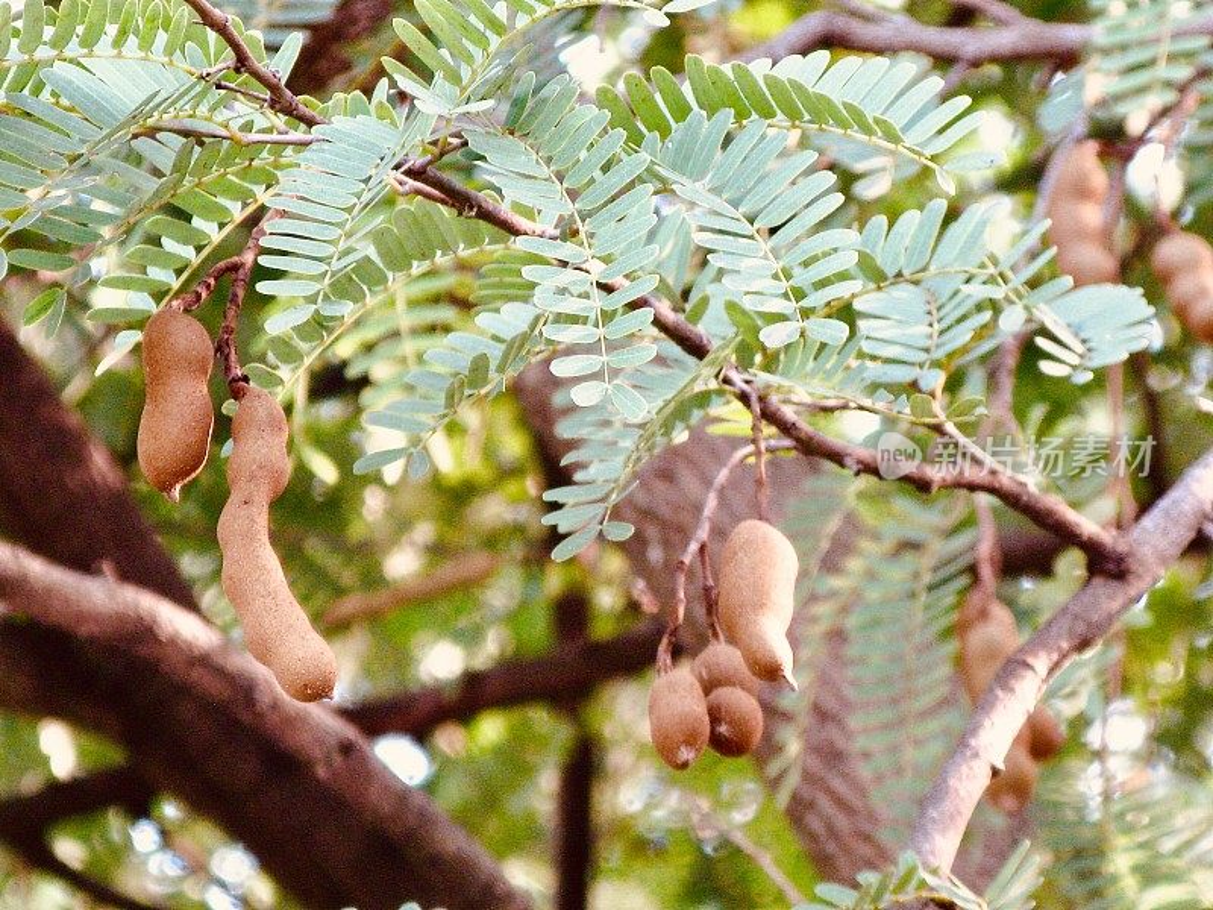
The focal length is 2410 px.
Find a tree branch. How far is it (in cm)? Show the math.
Position in the image: (801, 431)
Edge pixels: (407, 170), (1122, 571)
Size in pixels = √((1122 − 407)² + (571 − 170)²) = 820 px
True size ≈ 28.3 cm
Distance from the camera = focal length × true size ÷ size in pixels = 2410 × 28.3 ÷ 820 = 83.2 cm
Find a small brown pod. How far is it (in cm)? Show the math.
Position in the image: (260, 558)
Edge pixels: (244, 395), (296, 698)
Size in pixels = √((296 − 244)² + (698 − 395)²) = 307 px
True size ≈ 8.7 cm
Distance from the camera = focal length × true size ÷ size in pixels = 2410 × 8.7 ÷ 307 = 68.3 cm
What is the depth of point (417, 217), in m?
0.81
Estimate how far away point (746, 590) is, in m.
0.74
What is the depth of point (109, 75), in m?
0.72
